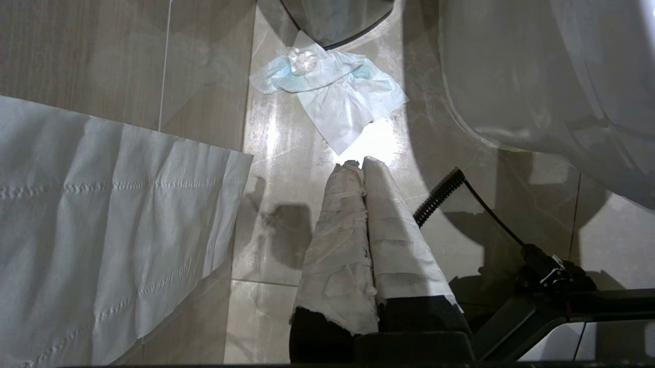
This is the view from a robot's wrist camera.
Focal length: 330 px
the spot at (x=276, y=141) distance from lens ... 0.583 metres.
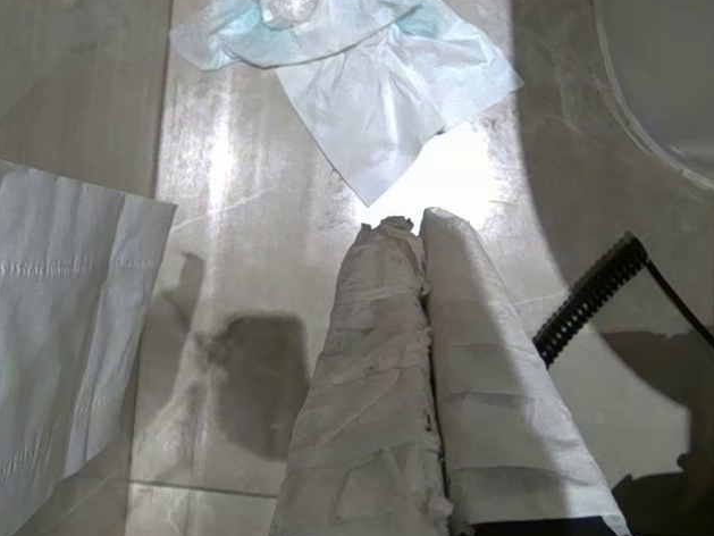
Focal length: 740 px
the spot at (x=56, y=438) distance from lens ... 0.221 metres.
